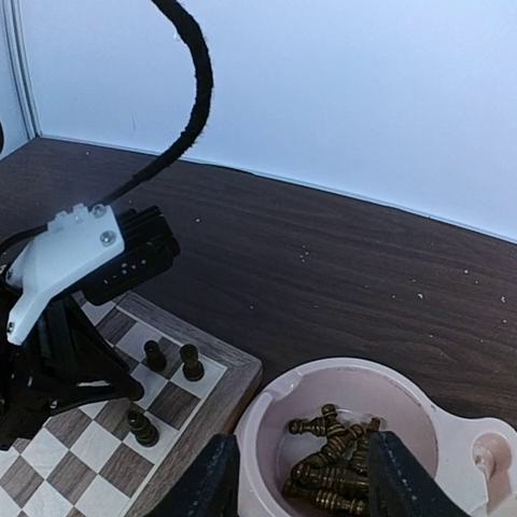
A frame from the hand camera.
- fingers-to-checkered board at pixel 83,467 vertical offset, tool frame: 4.9 in down
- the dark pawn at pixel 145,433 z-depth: 8.1 in
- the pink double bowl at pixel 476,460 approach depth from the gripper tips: 2.8 in
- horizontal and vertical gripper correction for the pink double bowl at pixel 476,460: 4.9 in to the right and 5.1 in down
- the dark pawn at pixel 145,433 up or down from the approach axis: down
